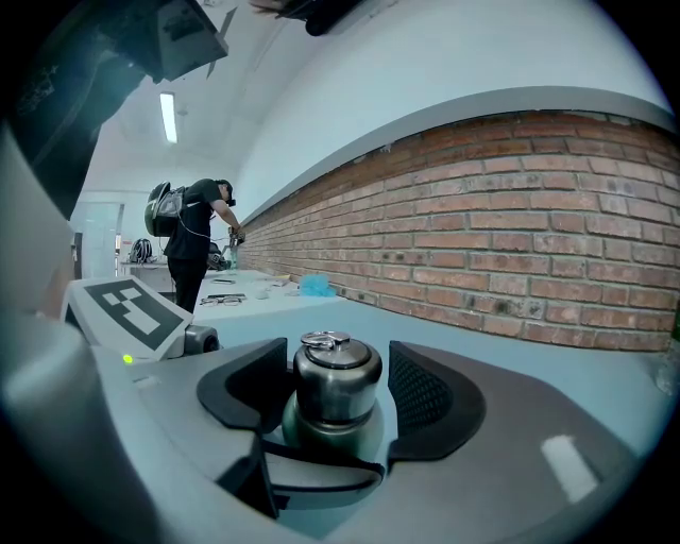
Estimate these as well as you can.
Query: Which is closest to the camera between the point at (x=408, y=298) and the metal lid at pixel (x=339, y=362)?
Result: metal lid at pixel (x=339, y=362)
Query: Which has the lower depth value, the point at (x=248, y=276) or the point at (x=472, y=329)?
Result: point at (x=472, y=329)
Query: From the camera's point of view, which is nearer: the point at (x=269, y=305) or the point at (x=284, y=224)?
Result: point at (x=269, y=305)
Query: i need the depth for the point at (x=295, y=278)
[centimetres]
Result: 108.9
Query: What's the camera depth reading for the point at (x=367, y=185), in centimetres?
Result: 64.3
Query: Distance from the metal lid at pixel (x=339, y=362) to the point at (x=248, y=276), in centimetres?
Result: 129.1
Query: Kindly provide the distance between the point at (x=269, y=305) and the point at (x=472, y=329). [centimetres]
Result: 66.6
